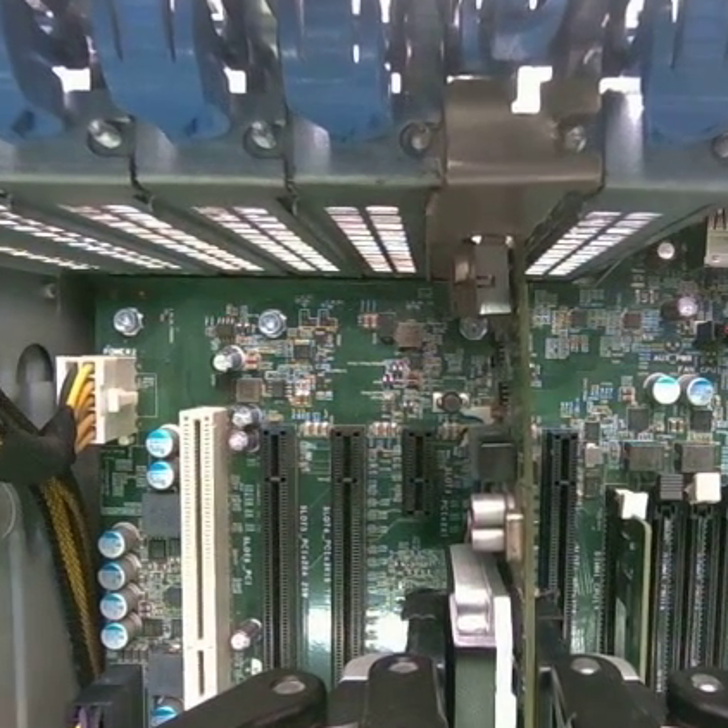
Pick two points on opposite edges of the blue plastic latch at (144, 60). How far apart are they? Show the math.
True size ≈ 1.3 cm
Edge pixels: (102, 68), (221, 48)
Apparent size = √((221 - 102)² + (68 - 48)²) = 121 px
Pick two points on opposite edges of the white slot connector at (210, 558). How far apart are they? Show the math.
True size ≈ 1.3 cm
Edge pixels: (182, 558), (230, 558)
Apparent size = 230 - 182 = 48 px
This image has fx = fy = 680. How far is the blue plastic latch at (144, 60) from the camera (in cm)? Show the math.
Depth = focal length × true size / apparent size = 680 × 1.3 / 121 = 7.3 cm
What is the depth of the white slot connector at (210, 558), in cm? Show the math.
Depth = focal length × true size / apparent size = 680 × 1.3 / 48 = 18.4 cm
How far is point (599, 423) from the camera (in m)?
0.201
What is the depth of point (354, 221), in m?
0.115
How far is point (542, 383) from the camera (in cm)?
20.0
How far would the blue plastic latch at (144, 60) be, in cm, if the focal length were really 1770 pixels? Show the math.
Depth = focal length × true size / apparent size = 1770 × 1.3 / 121 = 19.0 cm
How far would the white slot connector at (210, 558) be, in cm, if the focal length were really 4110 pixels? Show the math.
Depth = focal length × true size / apparent size = 4110 × 1.3 / 48 = 111.3 cm
